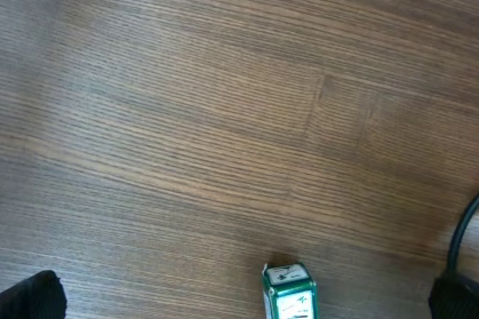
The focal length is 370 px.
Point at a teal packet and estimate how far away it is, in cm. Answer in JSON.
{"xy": [290, 289], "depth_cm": 22.1}
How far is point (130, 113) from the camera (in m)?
0.227
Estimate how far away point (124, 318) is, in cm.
24.2
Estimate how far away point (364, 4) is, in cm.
23.4
